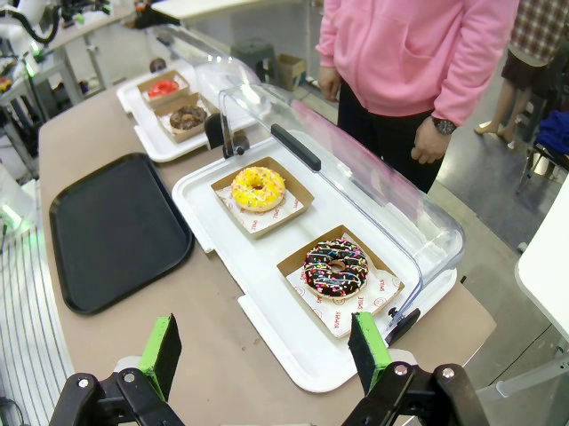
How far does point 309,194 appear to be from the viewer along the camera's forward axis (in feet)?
1.74

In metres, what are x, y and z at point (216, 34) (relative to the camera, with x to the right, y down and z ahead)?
(-0.576, -1.559, 2.355)

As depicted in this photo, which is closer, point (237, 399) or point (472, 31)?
point (237, 399)

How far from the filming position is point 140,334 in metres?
0.43

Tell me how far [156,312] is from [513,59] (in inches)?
88.71

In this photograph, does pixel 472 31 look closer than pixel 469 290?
Yes

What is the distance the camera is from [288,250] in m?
0.50

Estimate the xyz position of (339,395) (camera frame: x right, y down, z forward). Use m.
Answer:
(0.069, 0.226, 0.366)

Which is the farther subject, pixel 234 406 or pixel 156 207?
pixel 156 207

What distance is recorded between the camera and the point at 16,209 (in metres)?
0.72

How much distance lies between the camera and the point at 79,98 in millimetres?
2402

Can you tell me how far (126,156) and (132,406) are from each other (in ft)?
2.31

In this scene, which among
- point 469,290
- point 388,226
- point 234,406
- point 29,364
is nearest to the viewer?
point 388,226

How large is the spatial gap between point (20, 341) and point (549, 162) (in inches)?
111.99

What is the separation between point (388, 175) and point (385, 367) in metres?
0.30

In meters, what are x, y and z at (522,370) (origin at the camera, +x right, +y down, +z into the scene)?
(1.048, 0.669, 1.028)

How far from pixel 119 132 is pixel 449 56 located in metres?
0.81

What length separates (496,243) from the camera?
1.44 m

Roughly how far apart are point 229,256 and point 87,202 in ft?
1.19

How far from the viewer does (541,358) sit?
1.03 m

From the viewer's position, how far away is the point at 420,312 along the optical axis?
1.218ft

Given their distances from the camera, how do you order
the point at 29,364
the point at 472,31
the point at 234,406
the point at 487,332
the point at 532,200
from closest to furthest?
1. the point at 234,406
2. the point at 487,332
3. the point at 472,31
4. the point at 29,364
5. the point at 532,200

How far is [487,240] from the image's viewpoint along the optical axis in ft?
4.78
